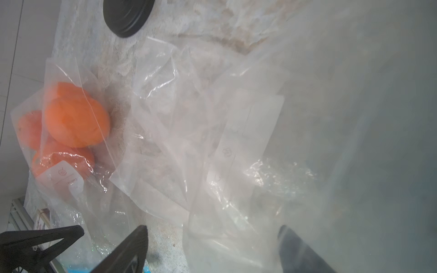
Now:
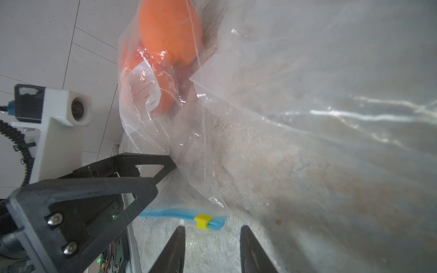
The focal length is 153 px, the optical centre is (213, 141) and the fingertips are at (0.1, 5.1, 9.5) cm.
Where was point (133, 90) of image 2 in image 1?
[53, 180]
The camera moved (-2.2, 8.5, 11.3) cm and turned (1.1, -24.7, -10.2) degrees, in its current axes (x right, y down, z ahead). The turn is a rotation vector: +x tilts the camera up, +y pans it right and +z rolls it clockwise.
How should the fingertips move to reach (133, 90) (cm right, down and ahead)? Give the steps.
Match in image 1: (53, 180)
Lens distortion: small, but non-square pixels can throw off triangulation
Depth ≈ 19.7 cm
Right of the camera ≈ -10.4 cm
Down from the camera ≈ -6.2 cm
Offset = (right, down, depth) - fingertips = (-10.4, -6.2, 19.7) - (0.1, 5.1, 9.5) = (-10.5, -11.3, 10.2) cm
Would closing now pinch that exact spot? no
